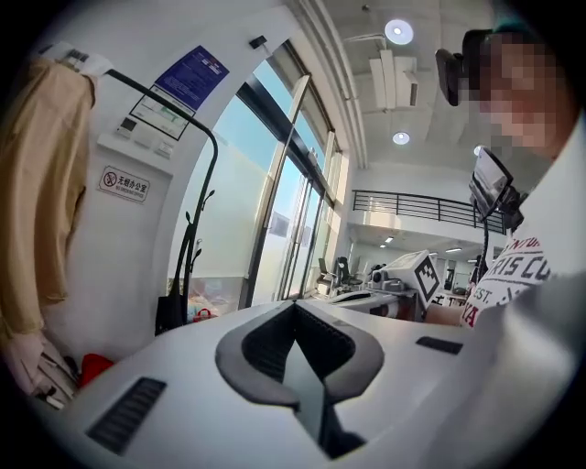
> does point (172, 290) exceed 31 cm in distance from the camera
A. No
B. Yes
B
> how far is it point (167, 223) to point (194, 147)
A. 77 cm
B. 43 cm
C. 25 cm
B
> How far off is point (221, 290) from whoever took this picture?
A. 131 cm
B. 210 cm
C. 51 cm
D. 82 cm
A
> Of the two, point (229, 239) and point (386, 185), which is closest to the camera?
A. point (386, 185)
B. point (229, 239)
B
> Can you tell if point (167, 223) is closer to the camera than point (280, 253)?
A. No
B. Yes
B
